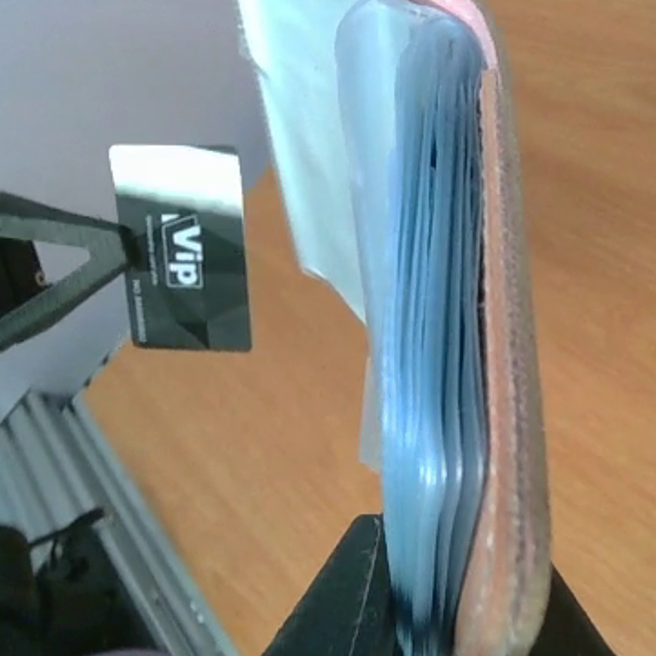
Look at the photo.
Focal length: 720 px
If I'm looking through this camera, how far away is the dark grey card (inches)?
11.2 inches
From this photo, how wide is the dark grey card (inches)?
1.9 inches
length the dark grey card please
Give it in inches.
3.2 inches
